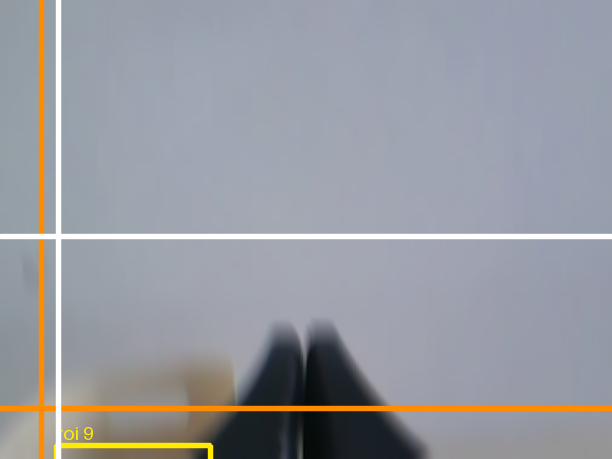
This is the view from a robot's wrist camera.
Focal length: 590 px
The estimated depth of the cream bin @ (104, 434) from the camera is 58 cm.
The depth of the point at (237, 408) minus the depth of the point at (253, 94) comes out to -54 cm.
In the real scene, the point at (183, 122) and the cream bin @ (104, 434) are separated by 32 cm, point to point.
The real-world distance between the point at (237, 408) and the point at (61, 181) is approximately 61 cm.
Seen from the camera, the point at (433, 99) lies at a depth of 63 cm.
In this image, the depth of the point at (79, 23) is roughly 60 cm.
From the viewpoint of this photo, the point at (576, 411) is 70 cm away.
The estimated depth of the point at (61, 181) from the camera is 64 cm.
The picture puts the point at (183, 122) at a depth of 63 cm.
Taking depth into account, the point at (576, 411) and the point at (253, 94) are 52 cm apart.
